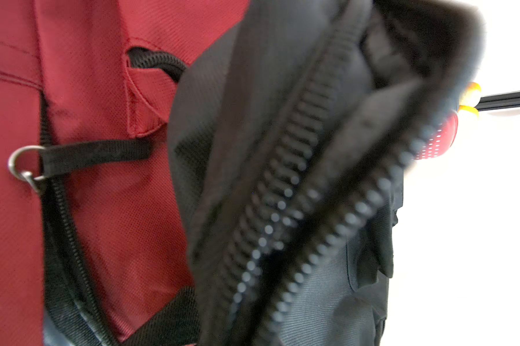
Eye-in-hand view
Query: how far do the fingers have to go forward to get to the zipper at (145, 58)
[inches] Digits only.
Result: 1.5
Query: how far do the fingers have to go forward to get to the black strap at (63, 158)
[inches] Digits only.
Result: 0.4
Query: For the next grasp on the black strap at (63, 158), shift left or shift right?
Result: left
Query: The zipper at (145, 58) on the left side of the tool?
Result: yes
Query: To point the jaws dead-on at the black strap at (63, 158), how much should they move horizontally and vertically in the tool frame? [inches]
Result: 2.8 left, 2.3 up
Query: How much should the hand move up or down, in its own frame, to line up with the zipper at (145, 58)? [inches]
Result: 3.6 up
